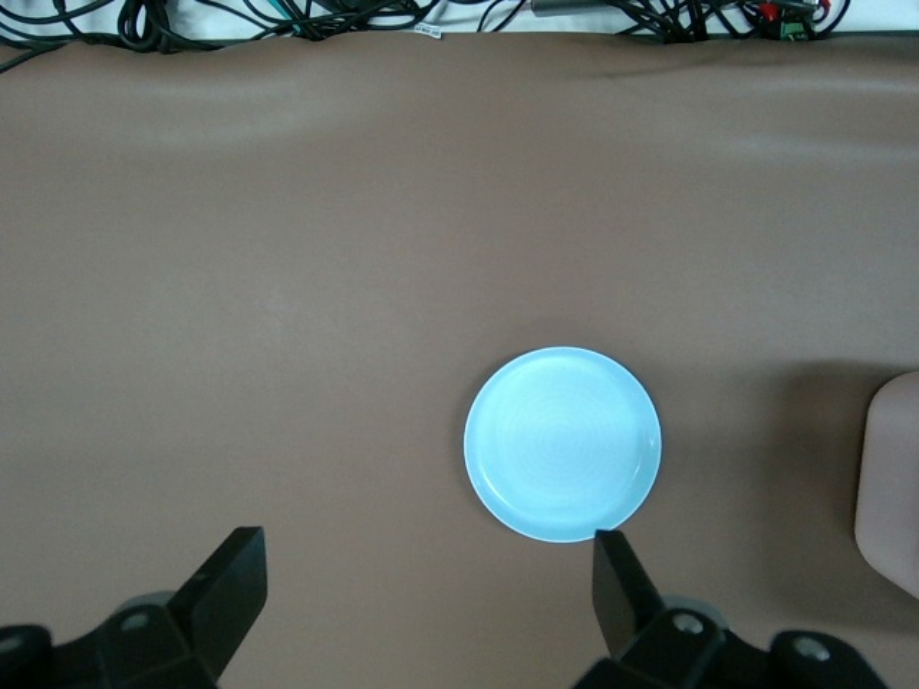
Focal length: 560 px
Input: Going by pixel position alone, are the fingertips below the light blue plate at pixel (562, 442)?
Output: Yes.
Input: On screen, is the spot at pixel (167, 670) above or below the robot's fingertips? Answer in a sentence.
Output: The spot at pixel (167, 670) appears below the robot's fingertips in the photo.
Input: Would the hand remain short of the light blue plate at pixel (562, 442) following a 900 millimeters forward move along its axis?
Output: No
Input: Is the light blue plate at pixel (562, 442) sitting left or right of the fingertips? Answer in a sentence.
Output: The light blue plate at pixel (562, 442) lies to the gripper's right.
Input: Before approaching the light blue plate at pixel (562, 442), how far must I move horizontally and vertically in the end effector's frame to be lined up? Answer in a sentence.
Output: The sideways and vertical offset from the gripper's axis to the light blue plate at pixel (562, 442) is 105 millimeters right and 60 millimeters down.
